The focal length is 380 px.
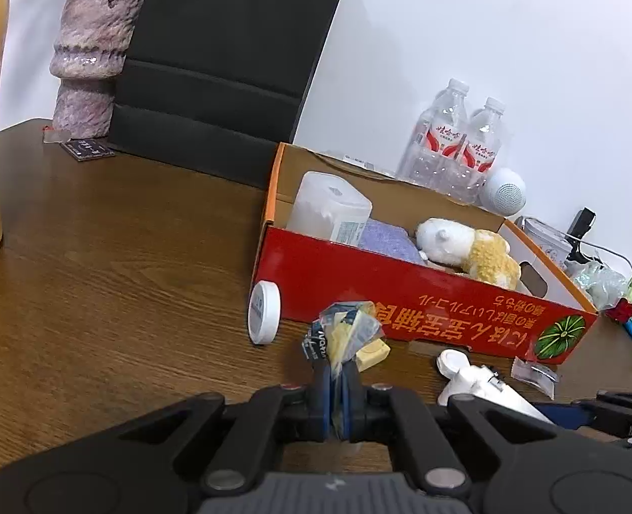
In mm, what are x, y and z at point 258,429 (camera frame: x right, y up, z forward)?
(-13, -37, 75)

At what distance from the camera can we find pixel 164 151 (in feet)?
1.476

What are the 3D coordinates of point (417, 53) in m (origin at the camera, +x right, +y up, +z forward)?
(0.148, 0.310, 0.494)

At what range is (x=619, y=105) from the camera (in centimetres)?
49.2

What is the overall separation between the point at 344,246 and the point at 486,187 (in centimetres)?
41.3

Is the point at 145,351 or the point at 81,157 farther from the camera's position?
the point at 81,157

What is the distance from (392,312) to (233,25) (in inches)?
14.75

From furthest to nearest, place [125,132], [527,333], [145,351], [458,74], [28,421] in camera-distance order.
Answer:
[458,74] → [125,132] → [527,333] → [145,351] → [28,421]

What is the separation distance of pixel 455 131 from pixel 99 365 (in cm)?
51.8

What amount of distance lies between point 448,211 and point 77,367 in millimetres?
441

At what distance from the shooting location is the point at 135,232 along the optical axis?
11.99 inches

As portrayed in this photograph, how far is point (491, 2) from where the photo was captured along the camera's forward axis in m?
0.439

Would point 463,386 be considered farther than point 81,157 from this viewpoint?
No

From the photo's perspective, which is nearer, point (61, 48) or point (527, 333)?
point (527, 333)

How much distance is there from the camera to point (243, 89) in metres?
0.418

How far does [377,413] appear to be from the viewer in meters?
0.096

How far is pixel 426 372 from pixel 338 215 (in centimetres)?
13.3

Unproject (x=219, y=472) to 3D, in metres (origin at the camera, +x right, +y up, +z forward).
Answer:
(-0.018, -0.039, 0.059)

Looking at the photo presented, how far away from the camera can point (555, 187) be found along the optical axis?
59.0 centimetres

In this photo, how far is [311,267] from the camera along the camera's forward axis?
0.239 metres

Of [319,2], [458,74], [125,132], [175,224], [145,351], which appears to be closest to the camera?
[145,351]

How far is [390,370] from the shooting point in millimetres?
251

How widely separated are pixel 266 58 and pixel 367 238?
24.5 centimetres
